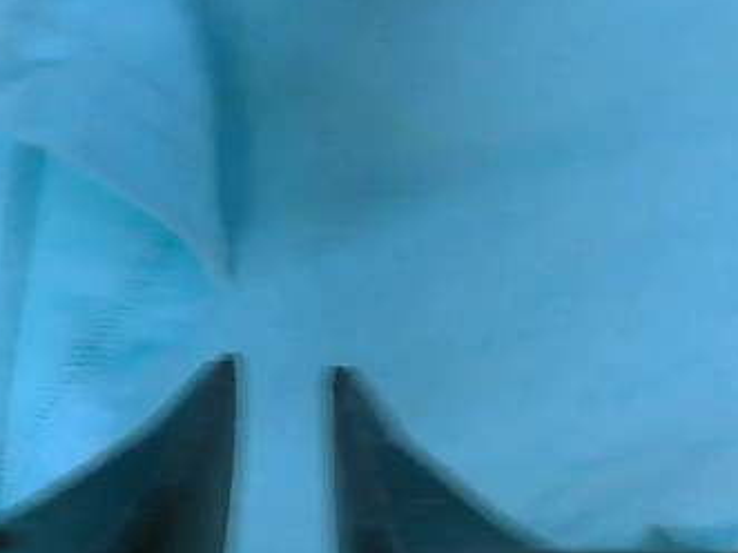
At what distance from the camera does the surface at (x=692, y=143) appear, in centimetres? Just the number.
20.6
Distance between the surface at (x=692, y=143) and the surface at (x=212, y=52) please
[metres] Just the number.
0.112
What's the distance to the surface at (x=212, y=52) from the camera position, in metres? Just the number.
0.168
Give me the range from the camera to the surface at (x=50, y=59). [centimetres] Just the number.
16.0
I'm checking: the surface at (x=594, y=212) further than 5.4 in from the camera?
Yes
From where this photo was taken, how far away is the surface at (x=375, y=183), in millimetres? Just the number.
189
